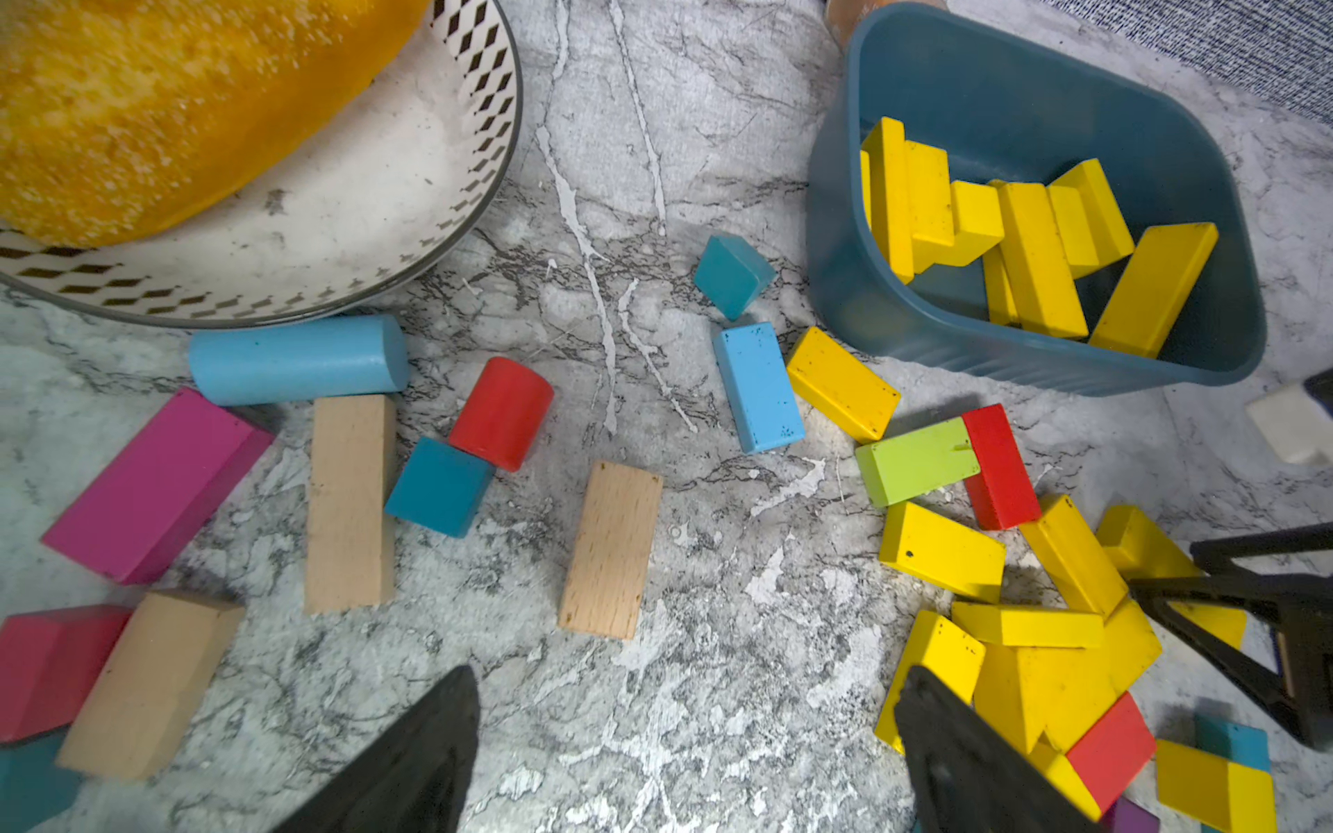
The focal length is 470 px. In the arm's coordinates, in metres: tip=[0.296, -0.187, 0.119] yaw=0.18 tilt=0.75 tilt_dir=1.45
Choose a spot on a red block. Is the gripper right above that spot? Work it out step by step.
Red block: at (511, 397)
Spot straight below the gripper: (624, 624)
Error right in the image: about -0.046 m
Error up in the image: about 0.079 m
Image right, in the arm's axes = (cos(yaw), sin(yaw)) = (cos(0.18), sin(0.18)) = (0.984, 0.179)
Image up, in the arm's axes = (-sin(yaw), cos(yaw)) = (-0.179, 0.984)
Move = error right * image right + error up * image up = -0.046 * (0.984, 0.179) + 0.079 * (-0.179, 0.984) = (-0.059, 0.070) m
Target = tip + move = (0.296, -0.187) + (-0.059, 0.070) = (0.237, -0.117) m
Length of the move = sqrt((-0.059)^2 + 0.070^2) = 0.092 m
Lined up (within 0.02 m)? 0.092 >= 0.02, so no
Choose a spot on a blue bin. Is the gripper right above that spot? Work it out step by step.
Blue bin: at (988, 96)
Spot straight below the gripper: (624, 624)
Error right in the image: about 0.197 m
Error up in the image: about 0.256 m
Image right, in the arm's axes = (cos(yaw), sin(yaw)) = (cos(0.18), sin(0.18)) = (0.984, 0.179)
Image up, in the arm's axes = (-sin(yaw), cos(yaw)) = (-0.179, 0.984)
Move = error right * image right + error up * image up = 0.197 * (0.984, 0.179) + 0.256 * (-0.179, 0.984) = (0.148, 0.287) m
Target = tip + move = (0.296, -0.187) + (0.148, 0.287) = (0.444, 0.100) m
Length of the move = sqrt(0.148^2 + 0.287^2) = 0.323 m
Lined up (within 0.02 m)? 0.323 >= 0.02, so no
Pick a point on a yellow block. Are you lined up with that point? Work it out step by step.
Yellow block: at (835, 383)
Spot straight below the gripper: (624, 624)
Error right in the image: about 0.104 m
Error up in the image: about 0.099 m
Image right, in the arm's axes = (cos(yaw), sin(yaw)) = (cos(0.18), sin(0.18)) = (0.984, 0.179)
Image up, in the arm's axes = (-sin(yaw), cos(yaw)) = (-0.179, 0.984)
Move = error right * image right + error up * image up = 0.104 * (0.984, 0.179) + 0.099 * (-0.179, 0.984) = (0.085, 0.116) m
Target = tip + move = (0.296, -0.187) + (0.085, 0.116) = (0.381, -0.071) m
Length of the move = sqrt(0.085^2 + 0.116^2) = 0.144 m
Lined up (within 0.02 m)? 0.144 >= 0.02, so no
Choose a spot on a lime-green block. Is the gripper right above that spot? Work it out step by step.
Lime-green block: at (909, 464)
Spot straight below the gripper: (624, 624)
Error right in the image: about 0.142 m
Error up in the image: about 0.063 m
Image right, in the arm's axes = (cos(yaw), sin(yaw)) = (cos(0.18), sin(0.18)) = (0.984, 0.179)
Image up, in the arm's axes = (-sin(yaw), cos(yaw)) = (-0.179, 0.984)
Move = error right * image right + error up * image up = 0.142 * (0.984, 0.179) + 0.063 * (-0.179, 0.984) = (0.128, 0.087) m
Target = tip + move = (0.296, -0.187) + (0.128, 0.087) = (0.424, -0.100) m
Length of the move = sqrt(0.128^2 + 0.087^2) = 0.155 m
Lined up (within 0.02 m)? 0.155 >= 0.02, so no
